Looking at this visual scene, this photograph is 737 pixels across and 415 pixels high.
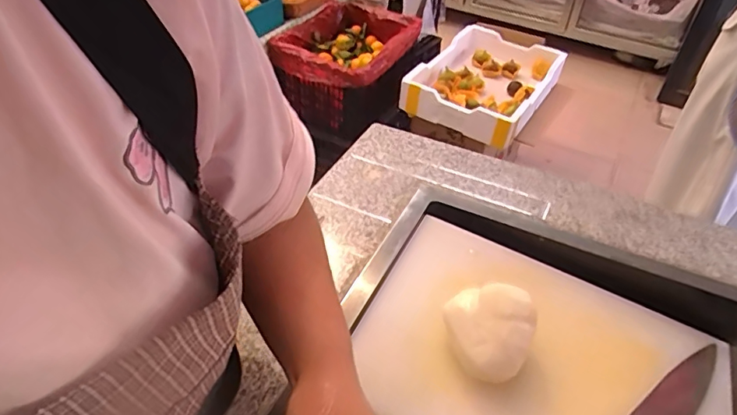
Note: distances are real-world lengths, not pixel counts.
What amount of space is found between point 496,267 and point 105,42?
19.56 inches

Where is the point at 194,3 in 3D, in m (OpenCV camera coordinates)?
(-0.081, -0.095, 0.236)

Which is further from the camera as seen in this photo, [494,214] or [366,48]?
[366,48]

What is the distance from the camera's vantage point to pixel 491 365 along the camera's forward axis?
47.1 cm

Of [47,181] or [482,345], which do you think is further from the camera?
[482,345]

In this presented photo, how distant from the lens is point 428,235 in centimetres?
64.9

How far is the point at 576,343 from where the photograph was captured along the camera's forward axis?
532 mm

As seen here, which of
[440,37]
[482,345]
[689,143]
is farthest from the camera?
[440,37]

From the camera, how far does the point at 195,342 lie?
0.265 meters

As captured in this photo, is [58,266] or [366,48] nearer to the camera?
[58,266]

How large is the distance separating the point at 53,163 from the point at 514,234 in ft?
1.771

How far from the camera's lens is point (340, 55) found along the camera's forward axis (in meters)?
1.753

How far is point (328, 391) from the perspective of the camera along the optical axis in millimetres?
332

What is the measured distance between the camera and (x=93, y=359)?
8.56 inches

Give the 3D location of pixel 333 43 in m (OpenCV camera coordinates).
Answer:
(-0.123, -0.581, 1.794)

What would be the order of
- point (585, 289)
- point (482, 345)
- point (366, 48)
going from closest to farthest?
point (482, 345) → point (585, 289) → point (366, 48)

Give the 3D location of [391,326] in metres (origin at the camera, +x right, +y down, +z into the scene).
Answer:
(0.024, 0.125, 0.534)

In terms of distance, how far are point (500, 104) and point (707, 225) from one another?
3.327 feet

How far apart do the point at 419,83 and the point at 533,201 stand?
99.8 cm

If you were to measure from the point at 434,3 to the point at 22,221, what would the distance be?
201.9cm

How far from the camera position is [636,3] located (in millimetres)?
1944

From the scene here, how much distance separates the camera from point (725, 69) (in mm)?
970

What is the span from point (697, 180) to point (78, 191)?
4.090ft
